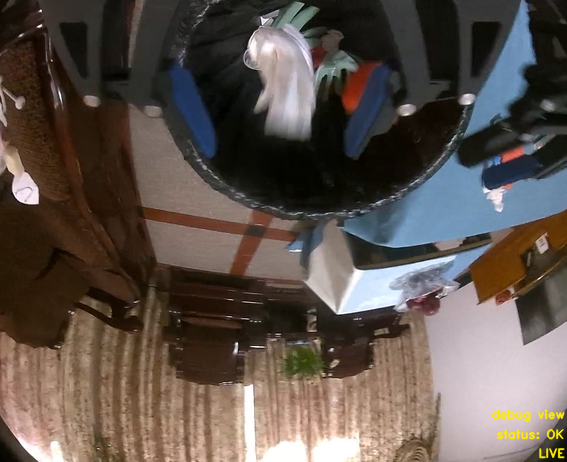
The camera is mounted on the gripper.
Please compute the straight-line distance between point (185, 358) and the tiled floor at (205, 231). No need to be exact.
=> 1.5 m
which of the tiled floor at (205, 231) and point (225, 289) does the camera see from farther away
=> point (225, 289)
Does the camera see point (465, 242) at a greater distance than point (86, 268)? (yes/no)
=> no
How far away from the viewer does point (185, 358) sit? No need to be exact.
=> 1.9 m
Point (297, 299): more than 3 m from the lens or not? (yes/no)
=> no
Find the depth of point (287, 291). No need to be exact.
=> 2.2 m
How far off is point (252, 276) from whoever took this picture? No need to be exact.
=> 1.9 m
